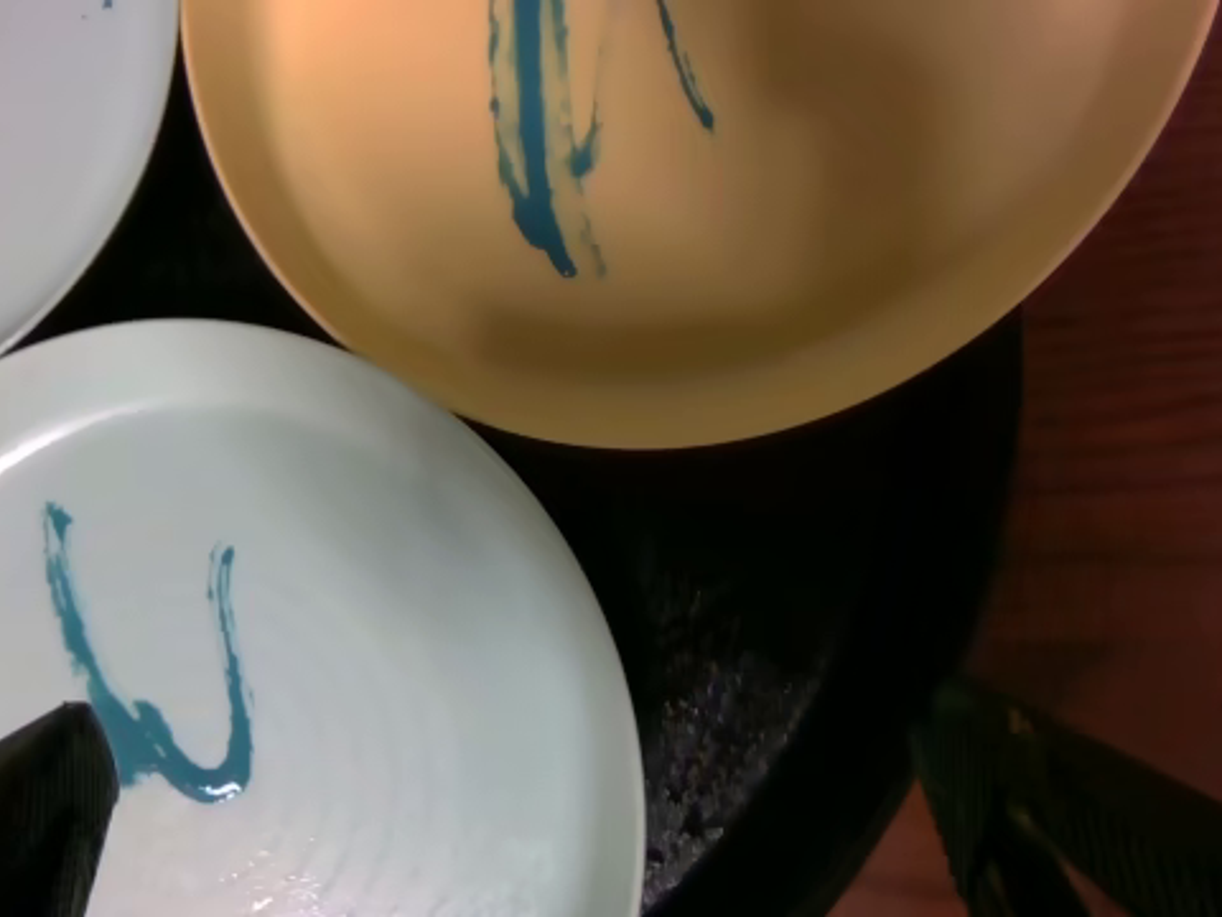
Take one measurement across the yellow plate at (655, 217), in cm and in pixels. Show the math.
Actual size ≈ 15.0 cm
Edge pixels: (245, 224), (1090, 224)
Size in pixels = 1090 - 245 = 845 px
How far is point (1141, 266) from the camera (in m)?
0.18
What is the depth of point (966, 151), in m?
0.15
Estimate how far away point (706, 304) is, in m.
0.16
